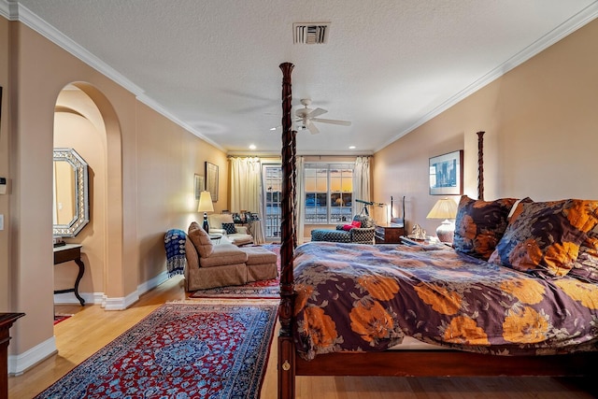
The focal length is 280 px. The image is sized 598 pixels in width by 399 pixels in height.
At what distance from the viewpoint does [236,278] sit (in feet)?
13.0

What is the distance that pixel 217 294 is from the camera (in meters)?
3.61

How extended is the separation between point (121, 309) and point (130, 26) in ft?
9.37

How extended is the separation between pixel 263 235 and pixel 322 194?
202 cm

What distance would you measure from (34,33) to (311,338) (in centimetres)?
298

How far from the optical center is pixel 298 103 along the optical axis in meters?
3.86

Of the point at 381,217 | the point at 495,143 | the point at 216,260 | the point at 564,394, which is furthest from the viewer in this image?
the point at 381,217

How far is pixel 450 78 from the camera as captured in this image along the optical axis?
10.1 ft

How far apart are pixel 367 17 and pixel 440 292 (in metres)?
1.94

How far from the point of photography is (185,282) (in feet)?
12.9

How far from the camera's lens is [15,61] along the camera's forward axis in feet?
6.64

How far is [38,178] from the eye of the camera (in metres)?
2.20

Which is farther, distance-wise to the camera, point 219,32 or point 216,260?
point 216,260

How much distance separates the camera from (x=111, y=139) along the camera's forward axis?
318 cm

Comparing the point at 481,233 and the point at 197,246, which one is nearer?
the point at 481,233

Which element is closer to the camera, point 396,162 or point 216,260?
point 216,260

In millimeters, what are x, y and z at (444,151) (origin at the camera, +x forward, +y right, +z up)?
(3941, 2042, 670)

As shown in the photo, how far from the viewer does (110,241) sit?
3.19m

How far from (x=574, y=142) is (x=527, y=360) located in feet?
5.31

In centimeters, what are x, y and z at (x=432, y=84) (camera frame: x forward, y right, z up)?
(325, 154, 133)

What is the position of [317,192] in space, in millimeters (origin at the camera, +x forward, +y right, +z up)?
(7941, 516, 185)

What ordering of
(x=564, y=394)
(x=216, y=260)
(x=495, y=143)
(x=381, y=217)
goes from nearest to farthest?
1. (x=564, y=394)
2. (x=495, y=143)
3. (x=216, y=260)
4. (x=381, y=217)

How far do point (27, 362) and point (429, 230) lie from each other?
4675 millimetres
